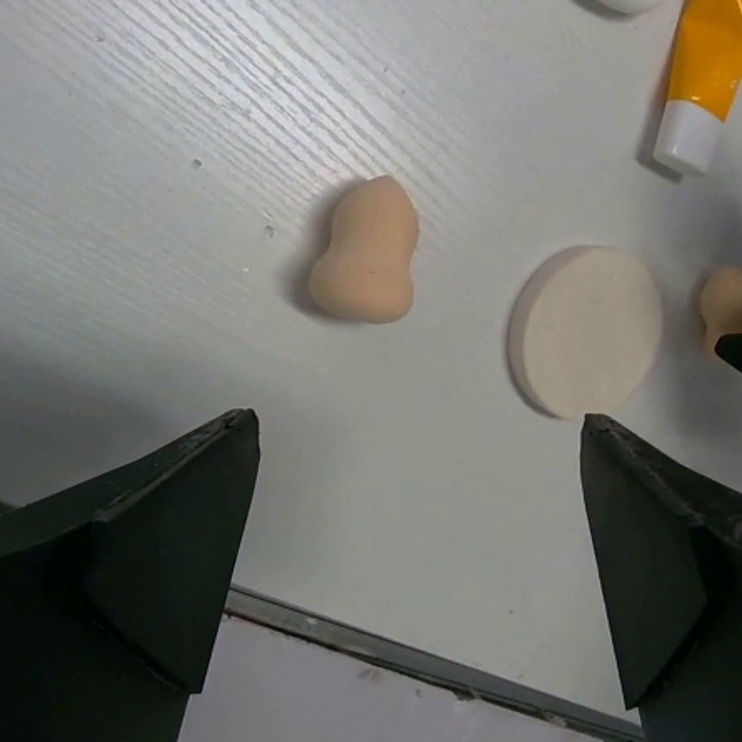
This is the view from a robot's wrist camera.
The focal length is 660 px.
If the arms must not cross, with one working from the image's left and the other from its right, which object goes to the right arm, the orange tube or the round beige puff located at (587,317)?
the orange tube

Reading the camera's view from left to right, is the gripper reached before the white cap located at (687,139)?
yes

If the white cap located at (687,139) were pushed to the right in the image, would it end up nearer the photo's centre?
no

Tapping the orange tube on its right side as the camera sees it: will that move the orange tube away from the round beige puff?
no

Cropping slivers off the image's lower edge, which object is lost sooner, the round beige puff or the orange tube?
the round beige puff

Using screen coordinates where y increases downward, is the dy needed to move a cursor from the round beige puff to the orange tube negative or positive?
negative

